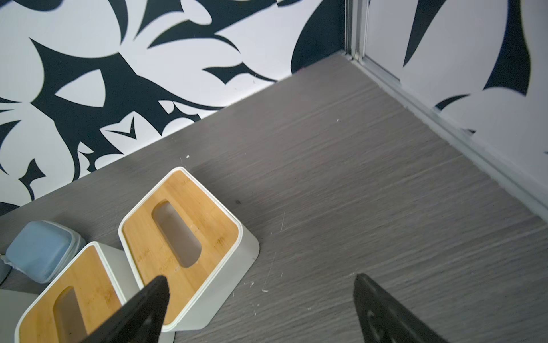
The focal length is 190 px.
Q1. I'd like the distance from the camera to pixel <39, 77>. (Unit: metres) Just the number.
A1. 0.393

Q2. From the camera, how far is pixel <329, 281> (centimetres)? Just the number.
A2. 21.2

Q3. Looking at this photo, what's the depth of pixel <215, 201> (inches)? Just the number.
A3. 9.9

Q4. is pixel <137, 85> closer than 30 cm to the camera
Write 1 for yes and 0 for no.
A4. 0

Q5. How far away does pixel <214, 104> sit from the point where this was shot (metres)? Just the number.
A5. 0.505

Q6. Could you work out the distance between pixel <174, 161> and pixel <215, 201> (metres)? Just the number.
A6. 0.237

